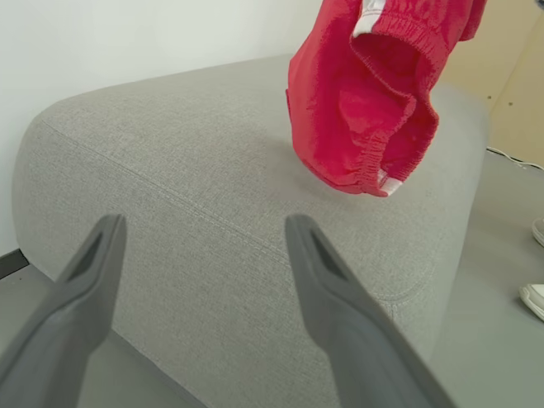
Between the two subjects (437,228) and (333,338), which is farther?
(437,228)

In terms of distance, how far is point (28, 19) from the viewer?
17.90 inches

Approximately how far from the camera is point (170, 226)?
393mm

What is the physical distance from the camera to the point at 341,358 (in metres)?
0.079

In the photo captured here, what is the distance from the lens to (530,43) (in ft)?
5.365

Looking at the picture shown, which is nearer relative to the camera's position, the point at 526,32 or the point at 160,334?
the point at 160,334

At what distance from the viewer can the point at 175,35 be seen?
0.696 meters

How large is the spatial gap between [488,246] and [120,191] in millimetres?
1037

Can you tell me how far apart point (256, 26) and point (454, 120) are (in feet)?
1.526

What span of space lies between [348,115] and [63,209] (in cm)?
33.8

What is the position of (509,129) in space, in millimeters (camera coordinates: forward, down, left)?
(1764, -311, -972)

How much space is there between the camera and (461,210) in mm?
561

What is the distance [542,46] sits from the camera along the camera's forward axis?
161.9 cm

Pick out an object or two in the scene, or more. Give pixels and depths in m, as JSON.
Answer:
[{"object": "grey seat", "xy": [197, 164], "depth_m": 0.416}]

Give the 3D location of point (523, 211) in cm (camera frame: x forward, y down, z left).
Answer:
(139.4, 2.1, -79.7)

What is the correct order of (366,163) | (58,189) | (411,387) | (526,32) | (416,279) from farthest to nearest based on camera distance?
(526,32), (58,189), (416,279), (366,163), (411,387)

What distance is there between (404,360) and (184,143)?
0.396m

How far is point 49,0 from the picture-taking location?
466 mm
